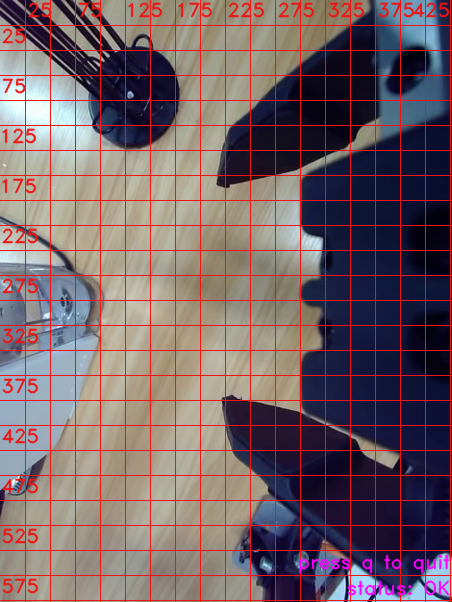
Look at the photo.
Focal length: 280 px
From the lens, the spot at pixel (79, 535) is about 39.3 cm away.
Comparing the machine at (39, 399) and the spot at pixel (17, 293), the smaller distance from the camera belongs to the spot at pixel (17, 293).
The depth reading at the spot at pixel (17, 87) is 34.6 cm.
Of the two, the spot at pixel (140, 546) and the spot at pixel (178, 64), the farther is the spot at pixel (140, 546).
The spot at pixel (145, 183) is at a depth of 33.1 cm.
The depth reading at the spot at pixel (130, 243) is 34.1 cm.
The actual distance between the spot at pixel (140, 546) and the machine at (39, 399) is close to 26.3 cm.
